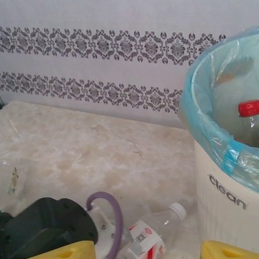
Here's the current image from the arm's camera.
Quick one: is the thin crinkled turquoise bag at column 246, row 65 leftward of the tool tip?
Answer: No
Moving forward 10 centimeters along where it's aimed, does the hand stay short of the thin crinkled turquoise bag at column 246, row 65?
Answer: Yes
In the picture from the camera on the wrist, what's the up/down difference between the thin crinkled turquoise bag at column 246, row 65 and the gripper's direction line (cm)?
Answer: up 2.6
